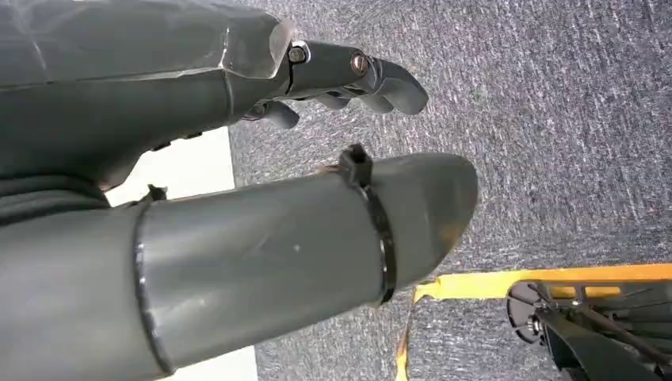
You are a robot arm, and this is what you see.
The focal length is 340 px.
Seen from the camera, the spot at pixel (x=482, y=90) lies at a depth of 23 in.
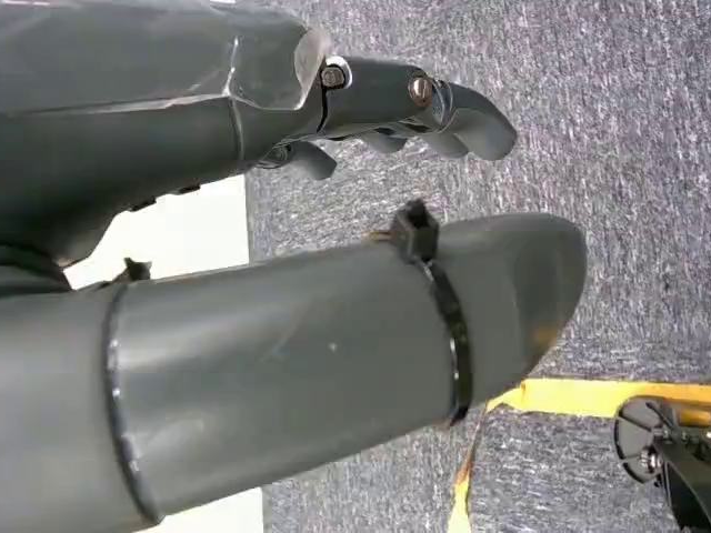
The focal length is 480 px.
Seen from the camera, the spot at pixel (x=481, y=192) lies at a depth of 27 in.
